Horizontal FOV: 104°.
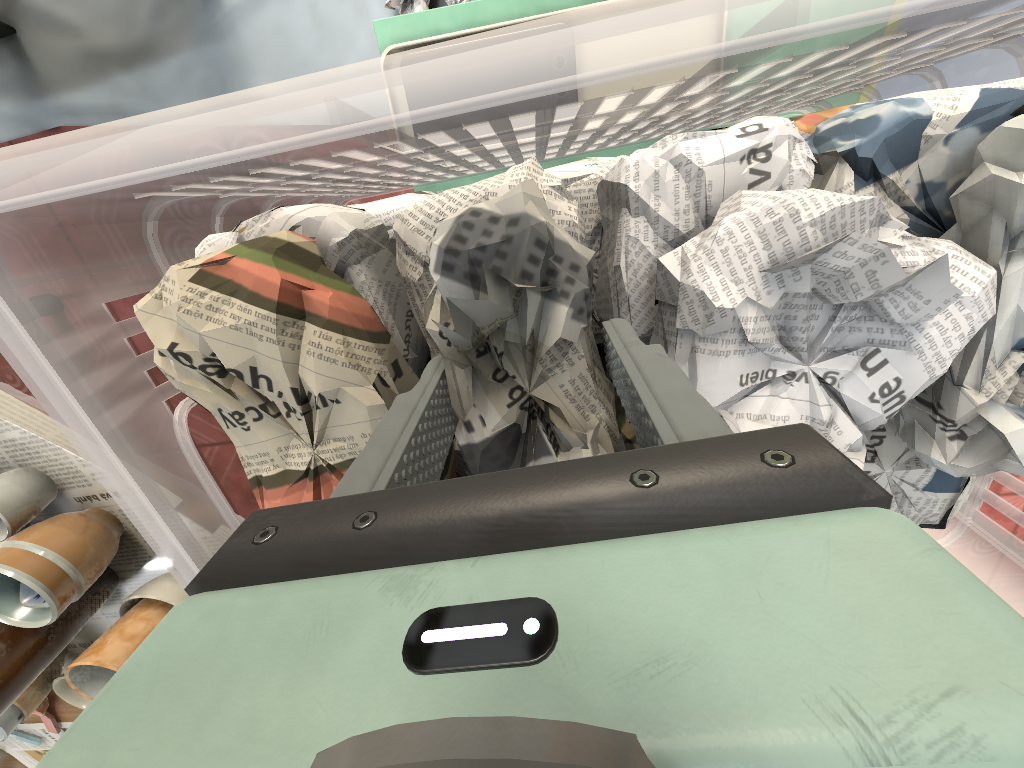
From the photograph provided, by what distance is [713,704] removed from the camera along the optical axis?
0.121 ft

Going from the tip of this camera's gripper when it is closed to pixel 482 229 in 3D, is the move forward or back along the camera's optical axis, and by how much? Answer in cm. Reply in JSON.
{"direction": "back", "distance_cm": 5.1}

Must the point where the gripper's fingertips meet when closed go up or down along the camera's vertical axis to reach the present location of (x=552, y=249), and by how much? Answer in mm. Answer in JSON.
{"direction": "up", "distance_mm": 35}

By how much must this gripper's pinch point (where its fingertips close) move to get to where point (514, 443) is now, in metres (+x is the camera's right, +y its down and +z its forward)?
(-0.007, 0.035, -0.018)

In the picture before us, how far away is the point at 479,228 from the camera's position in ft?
0.440

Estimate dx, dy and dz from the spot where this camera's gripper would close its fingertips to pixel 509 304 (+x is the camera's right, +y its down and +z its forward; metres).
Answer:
(-0.009, -0.015, -0.055)

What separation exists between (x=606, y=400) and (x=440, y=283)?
82 mm

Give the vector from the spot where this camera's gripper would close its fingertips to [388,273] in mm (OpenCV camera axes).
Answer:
(-78, -51, 39)

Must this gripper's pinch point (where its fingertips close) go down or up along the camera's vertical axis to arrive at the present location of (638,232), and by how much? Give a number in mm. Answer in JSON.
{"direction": "up", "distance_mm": 57}

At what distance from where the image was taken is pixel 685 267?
14.7cm

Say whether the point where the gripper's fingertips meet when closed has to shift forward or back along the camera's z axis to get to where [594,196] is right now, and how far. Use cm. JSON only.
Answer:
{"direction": "forward", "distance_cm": 5.0}

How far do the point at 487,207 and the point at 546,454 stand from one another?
0.320 feet

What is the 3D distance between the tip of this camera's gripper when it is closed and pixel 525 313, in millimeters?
51

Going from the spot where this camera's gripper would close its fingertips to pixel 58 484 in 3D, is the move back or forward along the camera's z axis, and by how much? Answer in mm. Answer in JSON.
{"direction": "forward", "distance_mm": 144}

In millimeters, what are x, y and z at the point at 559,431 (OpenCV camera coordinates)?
(19, 19, 164)

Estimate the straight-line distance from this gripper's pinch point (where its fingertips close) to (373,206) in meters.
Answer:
0.160

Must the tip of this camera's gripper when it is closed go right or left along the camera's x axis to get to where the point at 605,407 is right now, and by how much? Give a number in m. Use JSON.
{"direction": "right", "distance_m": 0.030}

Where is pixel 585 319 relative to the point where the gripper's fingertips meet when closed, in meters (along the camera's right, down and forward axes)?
(0.018, -0.013, -0.040)

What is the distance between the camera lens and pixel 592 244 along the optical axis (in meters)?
0.244

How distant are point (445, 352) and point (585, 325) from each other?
5.4 centimetres
